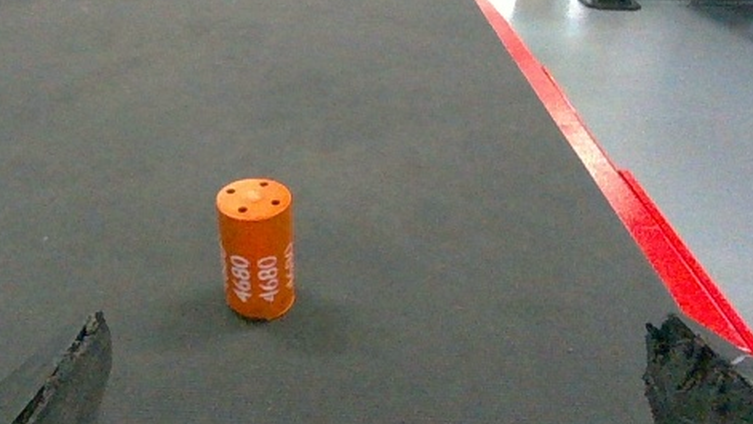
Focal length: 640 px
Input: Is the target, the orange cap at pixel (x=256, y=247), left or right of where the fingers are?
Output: Left
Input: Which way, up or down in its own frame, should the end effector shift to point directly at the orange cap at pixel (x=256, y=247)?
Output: Down
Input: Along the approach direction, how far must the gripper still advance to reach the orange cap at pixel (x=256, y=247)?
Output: 0.216 m
